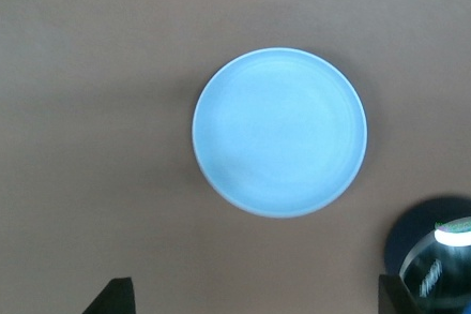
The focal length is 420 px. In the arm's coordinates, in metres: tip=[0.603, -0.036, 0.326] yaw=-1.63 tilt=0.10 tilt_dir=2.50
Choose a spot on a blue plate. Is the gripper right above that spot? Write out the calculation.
Blue plate: at (279, 124)
Where the gripper would land: (288, 126)
Gap right in the picture ~ -0.010 m
Gap up in the picture ~ 0.002 m
Picture right, in the arm's axes = (cos(yaw), sin(yaw)) = (cos(-1.63), sin(-1.63)) = (-0.059, -0.998)
Picture up, in the arm's axes = (-sin(yaw), cos(yaw)) = (0.998, -0.059)
Move = gap right * picture right + gap up * picture up = -0.010 * (-0.059, -0.998) + 0.002 * (0.998, -0.059) = (0.003, 0.010) m
Target = tip + move = (0.603, -0.036) + (0.003, 0.010) = (0.606, -0.026) m
Distance to move = sqrt(0.003**2 + 0.010**2) = 0.010 m
Lined up (within 0.02 m)? 0.010 < 0.02, so yes
